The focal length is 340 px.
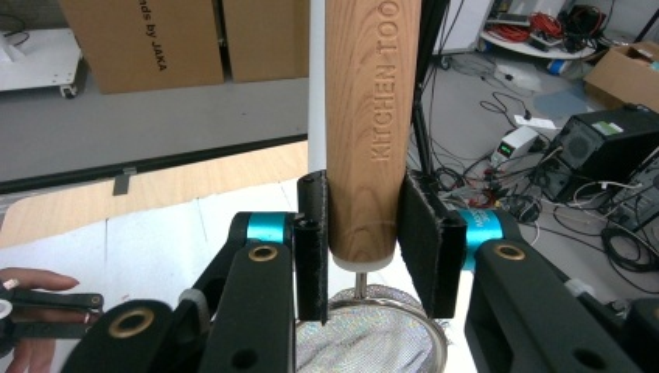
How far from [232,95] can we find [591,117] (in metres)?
1.60

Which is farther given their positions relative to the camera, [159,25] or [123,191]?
[159,25]

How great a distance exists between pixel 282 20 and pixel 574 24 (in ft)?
7.14

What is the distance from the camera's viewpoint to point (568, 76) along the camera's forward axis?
2315 mm

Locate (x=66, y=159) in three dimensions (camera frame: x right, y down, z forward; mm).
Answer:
(-1076, -110, 1372)

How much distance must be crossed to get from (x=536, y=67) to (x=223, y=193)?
2.60 m

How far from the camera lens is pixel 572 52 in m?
2.28

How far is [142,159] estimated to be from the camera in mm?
1405

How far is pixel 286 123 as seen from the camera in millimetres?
1651

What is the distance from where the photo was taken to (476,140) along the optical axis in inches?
68.06

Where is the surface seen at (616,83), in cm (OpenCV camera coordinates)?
(164.0, -58.8, 191.5)

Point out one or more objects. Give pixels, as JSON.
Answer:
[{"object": "mesh bowl", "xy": [366, 333]}]

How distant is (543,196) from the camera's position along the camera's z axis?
1.48m

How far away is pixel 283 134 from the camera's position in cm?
159.4

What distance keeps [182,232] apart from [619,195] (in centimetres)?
170.1

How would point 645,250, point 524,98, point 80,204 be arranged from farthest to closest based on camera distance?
point 524,98, point 645,250, point 80,204

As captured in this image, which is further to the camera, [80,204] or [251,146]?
[251,146]

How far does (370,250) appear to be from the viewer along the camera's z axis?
9.5 centimetres
